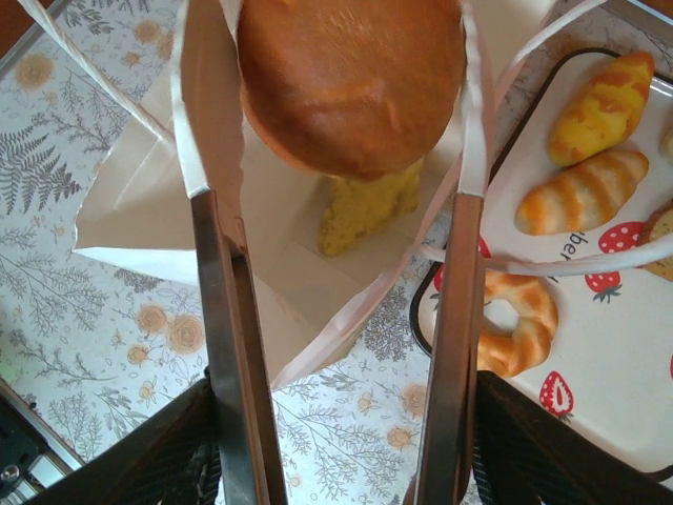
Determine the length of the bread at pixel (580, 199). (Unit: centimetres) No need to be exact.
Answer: 13 cm
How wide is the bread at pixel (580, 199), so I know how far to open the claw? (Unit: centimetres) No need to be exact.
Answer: 6 cm
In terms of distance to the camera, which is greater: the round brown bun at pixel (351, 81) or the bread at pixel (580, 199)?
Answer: the bread
